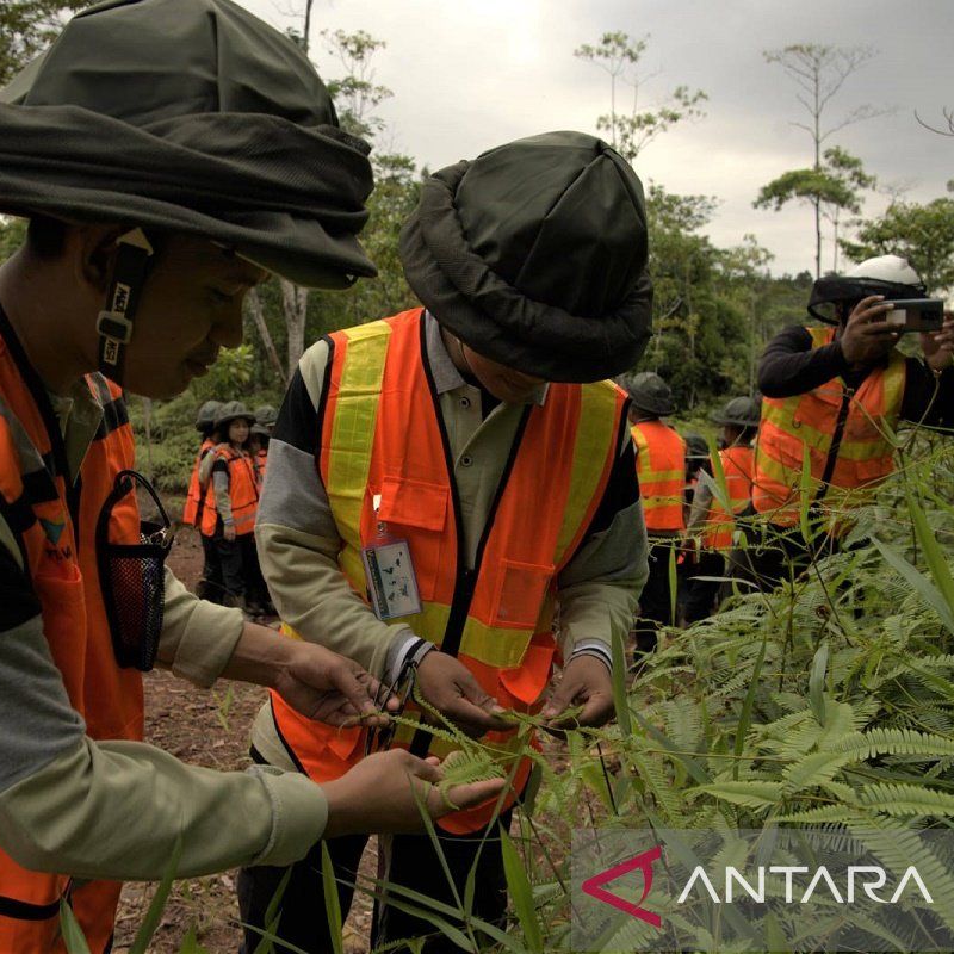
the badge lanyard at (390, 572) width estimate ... 0.06 meters
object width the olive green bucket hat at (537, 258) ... 0.32 meters
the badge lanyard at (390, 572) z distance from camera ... 1.49 meters
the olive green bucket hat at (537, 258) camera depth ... 1.32 meters
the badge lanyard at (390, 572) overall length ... 0.16 meters
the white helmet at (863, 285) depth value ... 2.32 meters
